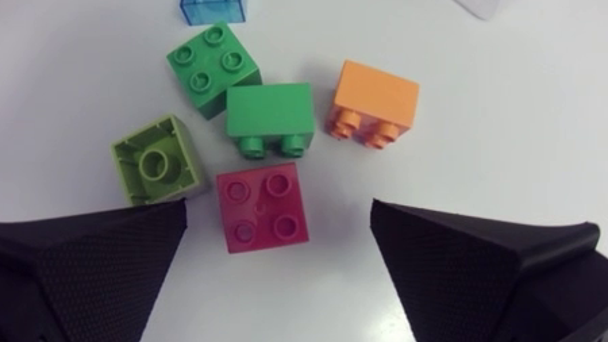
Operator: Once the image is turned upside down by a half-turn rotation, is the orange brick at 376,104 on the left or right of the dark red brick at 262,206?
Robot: left
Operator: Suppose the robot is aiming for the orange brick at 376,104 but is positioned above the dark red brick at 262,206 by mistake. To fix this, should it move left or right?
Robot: right
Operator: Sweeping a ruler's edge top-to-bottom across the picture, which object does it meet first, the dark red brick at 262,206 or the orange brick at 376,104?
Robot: the orange brick
